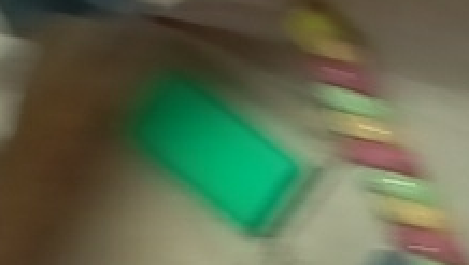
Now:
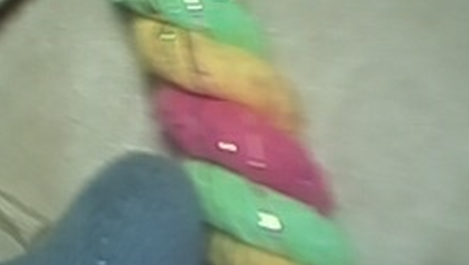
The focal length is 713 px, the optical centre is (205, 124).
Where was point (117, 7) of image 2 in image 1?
[366, 188]
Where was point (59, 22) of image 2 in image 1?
[341, 192]
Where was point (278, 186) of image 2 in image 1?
[447, 261]
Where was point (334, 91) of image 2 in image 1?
out of view
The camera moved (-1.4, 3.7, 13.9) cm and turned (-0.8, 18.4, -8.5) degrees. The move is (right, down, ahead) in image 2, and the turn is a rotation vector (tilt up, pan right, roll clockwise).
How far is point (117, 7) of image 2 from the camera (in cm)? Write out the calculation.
Same point in image 1: (366, 188)
Lens distortion: small
With the camera's turn undone = (366, 188) rotated by (0.8, -18.4, 8.5) degrees = (125, 183)
Parallax in y = 183 - 7 = 176 px
Pixels from centre = 183 - 124 = 59 px
Depth = (focal length * move down - pixels from centre * move ahead) / parallax = (713 * 3.7 - 59 * 13.9) / 176 = (2638.1 - 820.1) / 176 = 1818 / 176 = 10.3 cm
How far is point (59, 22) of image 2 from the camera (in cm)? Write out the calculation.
Same point in image 1: (341, 192)
Lens distortion: small
With the camera's turn undone = (341, 192) rotated by (0.8, -18.4, 8.5) degrees = (100, 184)
Parallax in y = 184 - 22 = 162 px
Pixels from centre = 184 - 124 = 60 px
Depth = (focal length * move down - pixels from centre * move ahead) / parallax = (713 * 3.7 - 60 * 13.9) / 162 = (2638.1 - 834) / 162 = 1804.1 / 162 = 11.1 cm
